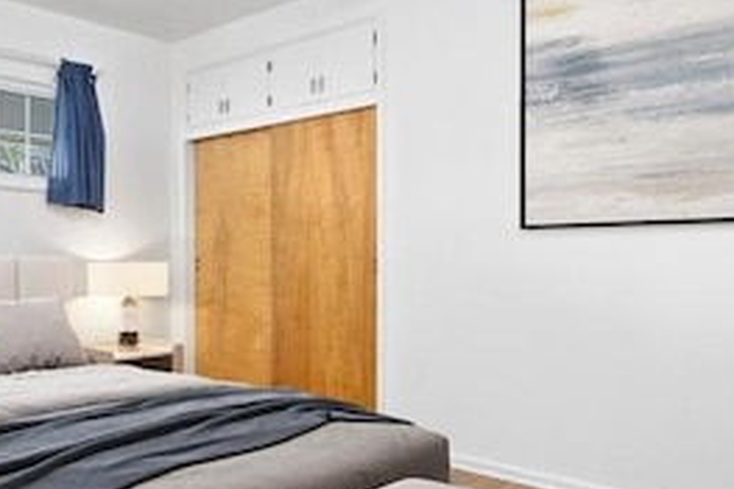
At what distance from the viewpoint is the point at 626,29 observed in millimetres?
3577

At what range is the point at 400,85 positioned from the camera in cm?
422

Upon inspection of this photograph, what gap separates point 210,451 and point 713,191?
2367mm

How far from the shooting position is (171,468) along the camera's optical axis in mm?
1847

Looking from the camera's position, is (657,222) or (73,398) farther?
(657,222)

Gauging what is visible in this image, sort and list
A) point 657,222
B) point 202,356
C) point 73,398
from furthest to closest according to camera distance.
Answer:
point 202,356, point 657,222, point 73,398

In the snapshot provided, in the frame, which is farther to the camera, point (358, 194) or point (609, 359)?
point (358, 194)

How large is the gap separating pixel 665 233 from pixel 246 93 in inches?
104

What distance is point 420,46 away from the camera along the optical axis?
4.16 metres

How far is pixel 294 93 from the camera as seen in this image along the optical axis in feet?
15.3

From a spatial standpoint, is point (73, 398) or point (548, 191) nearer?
point (73, 398)

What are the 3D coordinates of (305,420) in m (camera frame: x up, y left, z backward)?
(-0.59, 0.23, -2.44)

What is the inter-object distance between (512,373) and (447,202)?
0.93 meters

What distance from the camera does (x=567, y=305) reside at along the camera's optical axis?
3704mm

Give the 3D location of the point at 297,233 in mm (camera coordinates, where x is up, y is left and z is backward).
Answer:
(67, 486, -4657)

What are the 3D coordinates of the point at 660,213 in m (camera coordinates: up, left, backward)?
(0.12, -1.16, -3.47)

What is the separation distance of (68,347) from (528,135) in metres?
2.45

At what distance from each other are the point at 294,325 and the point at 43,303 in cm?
173

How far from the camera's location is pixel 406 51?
4.21 m

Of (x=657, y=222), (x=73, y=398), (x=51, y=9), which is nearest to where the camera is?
(x=73, y=398)

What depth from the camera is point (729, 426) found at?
10.9 feet

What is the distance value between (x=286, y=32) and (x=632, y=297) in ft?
8.35

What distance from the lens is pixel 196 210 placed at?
17.0 feet
